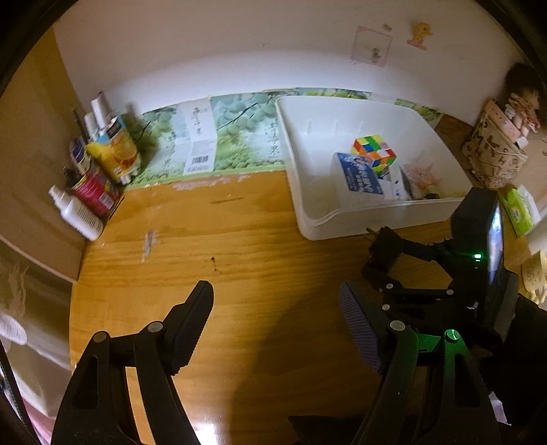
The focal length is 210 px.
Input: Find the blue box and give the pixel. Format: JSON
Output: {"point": [361, 178]}
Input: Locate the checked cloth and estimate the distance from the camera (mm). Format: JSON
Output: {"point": null, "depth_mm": null}
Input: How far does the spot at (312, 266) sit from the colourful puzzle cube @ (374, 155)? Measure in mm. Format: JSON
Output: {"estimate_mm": 194}
